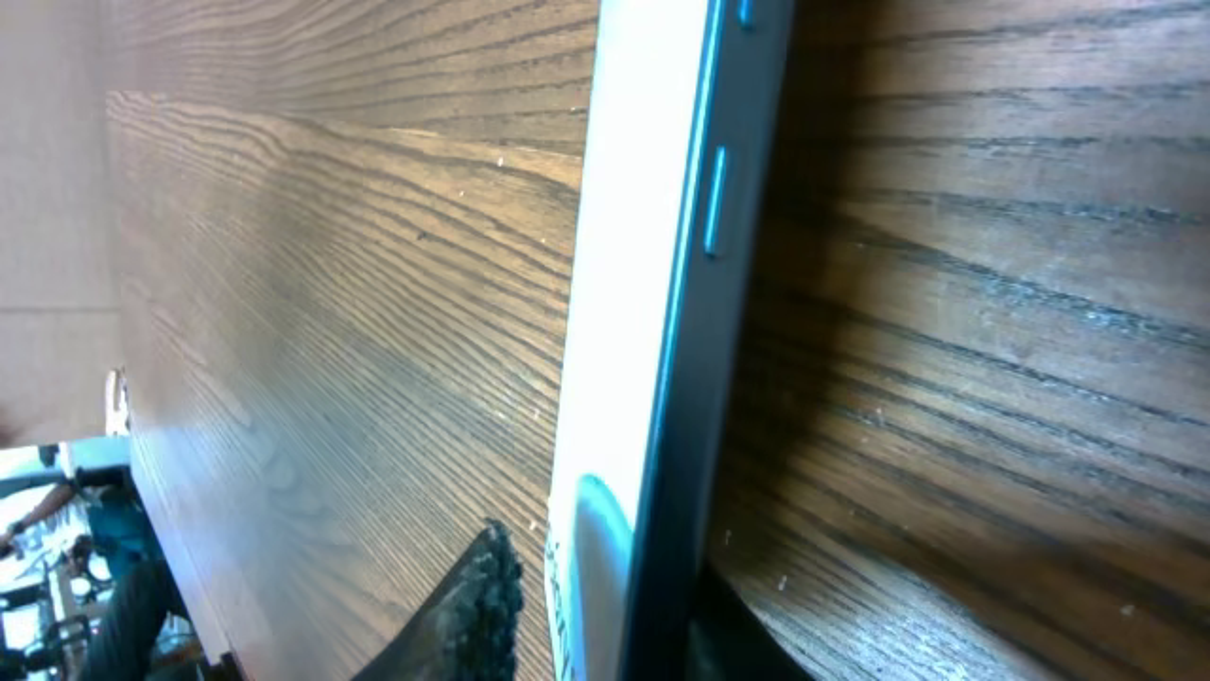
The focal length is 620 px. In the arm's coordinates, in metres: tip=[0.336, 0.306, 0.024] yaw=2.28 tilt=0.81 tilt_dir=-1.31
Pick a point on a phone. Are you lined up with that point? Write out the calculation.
Phone: at (691, 53)
Going straight down, the gripper lands at: (598, 563)
Error right in the picture ≈ 0.019 m
Error up in the picture ≈ 0.070 m
Picture right, in the arm's axes = (cos(yaw), sin(yaw)) = (cos(2.28), sin(2.28)) = (-0.651, 0.759)
Picture up, in the arm's axes = (-sin(yaw), cos(yaw)) = (-0.759, -0.651)
Move = error right * picture right + error up * picture up = 0.019 * (-0.651, 0.759) + 0.070 * (-0.759, -0.651) = (-0.065, -0.031) m
Goal = tip + move = (0.336, 0.306) + (-0.065, -0.031) = (0.271, 0.275) m
Distance to move = sqrt((-0.065)^2 + (-0.031)^2) = 0.072 m
Lined up (within 0.02 m)? 0.072 >= 0.02, so no
